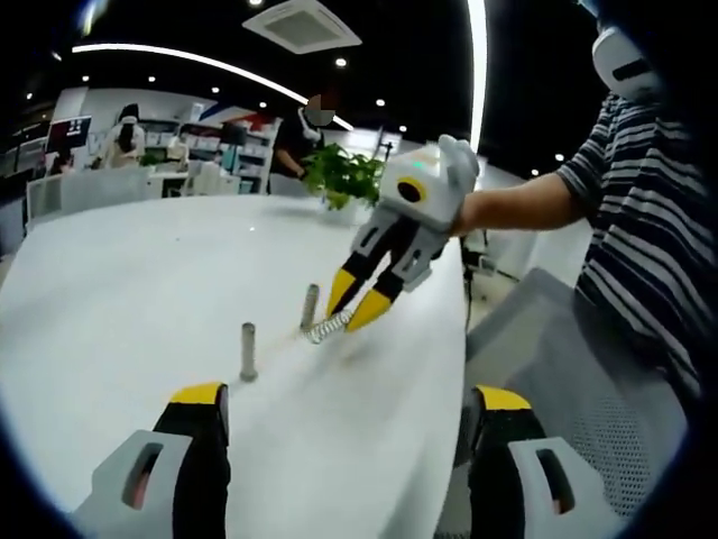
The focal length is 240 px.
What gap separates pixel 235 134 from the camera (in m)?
2.972

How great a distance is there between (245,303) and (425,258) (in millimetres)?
233

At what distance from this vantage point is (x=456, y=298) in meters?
0.513

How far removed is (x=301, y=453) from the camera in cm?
13.6

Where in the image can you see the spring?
(327, 328)

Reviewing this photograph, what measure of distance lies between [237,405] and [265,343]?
3.48 inches

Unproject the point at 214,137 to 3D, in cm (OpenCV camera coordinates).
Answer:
(-287.1, -289.1, 361.7)

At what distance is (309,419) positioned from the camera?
0.167 m

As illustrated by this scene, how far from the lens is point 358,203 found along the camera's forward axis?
93.3 cm

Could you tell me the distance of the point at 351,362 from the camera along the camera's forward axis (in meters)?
0.247

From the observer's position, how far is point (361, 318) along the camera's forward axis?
0.209 meters

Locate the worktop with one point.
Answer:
[136,282]

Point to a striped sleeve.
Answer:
[585,172]

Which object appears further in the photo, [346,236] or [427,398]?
[346,236]

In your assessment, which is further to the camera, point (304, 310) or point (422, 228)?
point (304, 310)

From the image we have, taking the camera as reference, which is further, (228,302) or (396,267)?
(228,302)

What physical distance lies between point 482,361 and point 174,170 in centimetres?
367.5

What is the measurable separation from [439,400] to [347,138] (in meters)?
5.525

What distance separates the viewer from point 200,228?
1.725 feet

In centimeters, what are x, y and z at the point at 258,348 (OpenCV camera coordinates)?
(-10.1, 7.3, 22.7)
